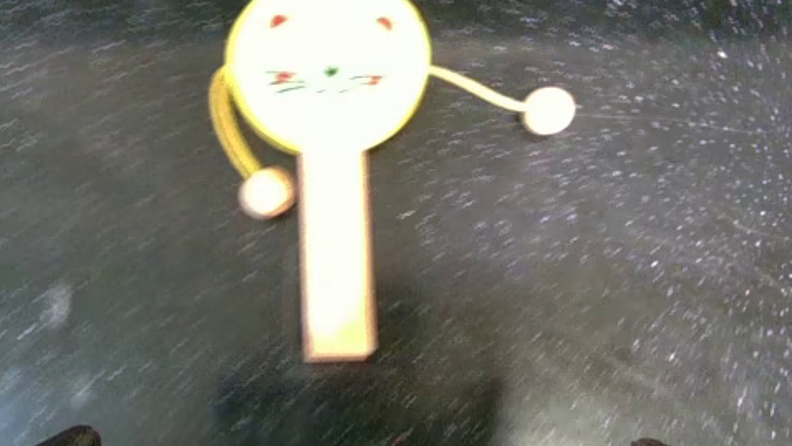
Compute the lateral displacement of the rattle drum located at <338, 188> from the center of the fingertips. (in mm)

Left 7 mm.

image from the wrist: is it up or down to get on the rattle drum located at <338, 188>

Up.

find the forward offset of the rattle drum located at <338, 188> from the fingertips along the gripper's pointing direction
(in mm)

55 mm.

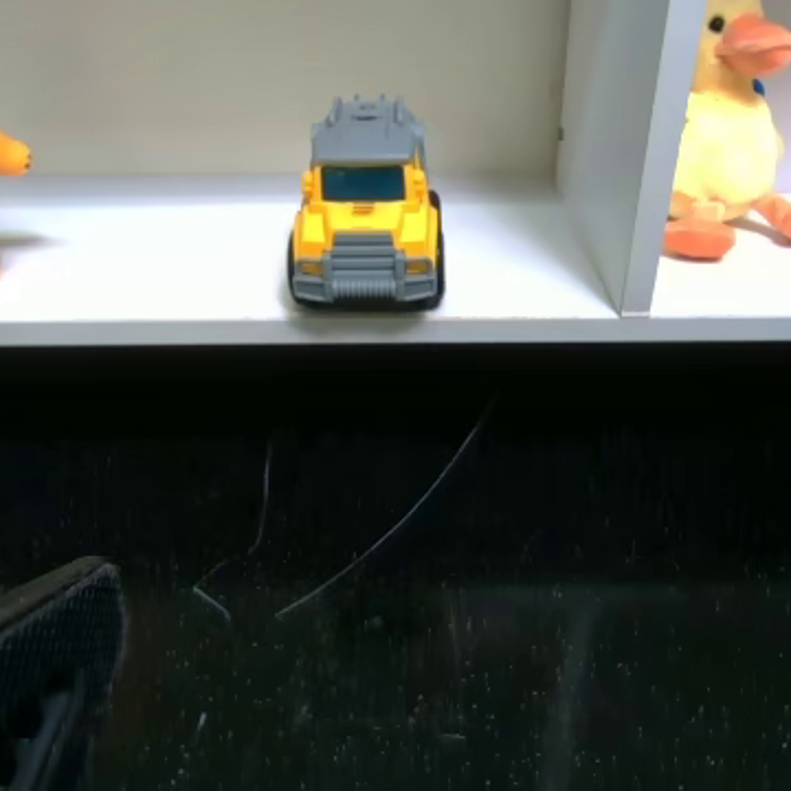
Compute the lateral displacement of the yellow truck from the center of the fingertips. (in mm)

Left 37 mm.

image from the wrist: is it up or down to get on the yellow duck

Up.

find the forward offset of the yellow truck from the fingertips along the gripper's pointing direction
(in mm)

206 mm.

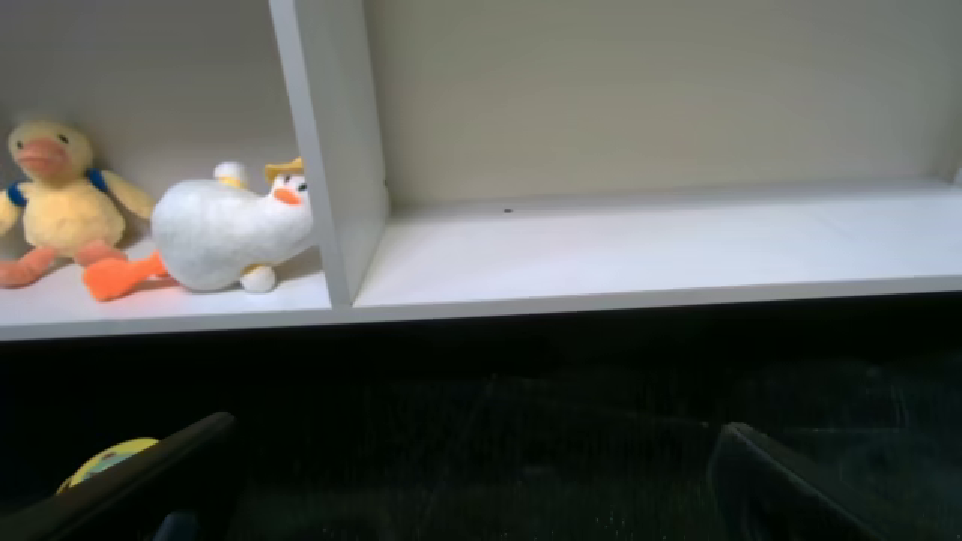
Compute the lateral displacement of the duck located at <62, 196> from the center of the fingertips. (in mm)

Left 330 mm.

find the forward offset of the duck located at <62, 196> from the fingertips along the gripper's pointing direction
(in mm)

285 mm.

